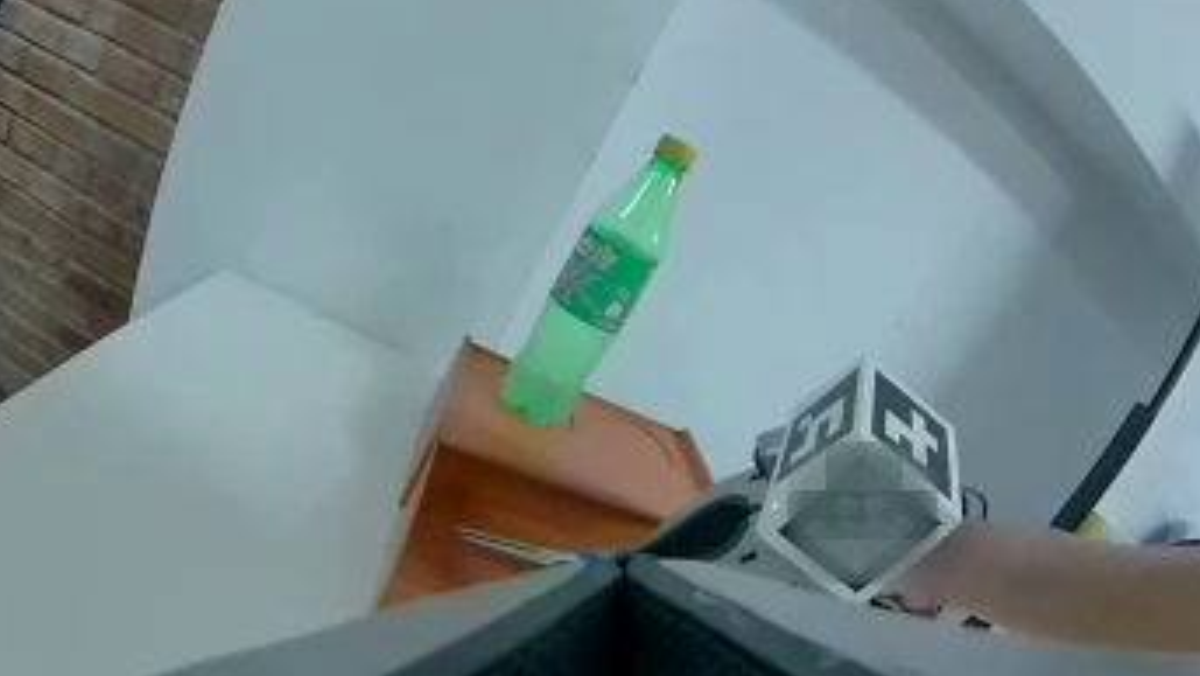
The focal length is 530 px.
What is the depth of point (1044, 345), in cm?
84.7
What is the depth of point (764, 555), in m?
0.245
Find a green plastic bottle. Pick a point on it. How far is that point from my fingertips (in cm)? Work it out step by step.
Where the fingertips would meet: at (644, 549), depth ≈ 11.0 cm
Green plastic bottle: at (613, 260), depth ≈ 36.5 cm
Forward = object depth − fingertip depth = 36.5 − 11.0 = 25.5 cm
Right of the fingertips ≈ -0.4 cm
Down from the fingertips ≈ -8.6 cm
Straight-line distance = √(forward² + right² + down²) = √(25.5² + (-0.4)² + (-8.6)²) = 26.9 cm
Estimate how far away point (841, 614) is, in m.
0.072
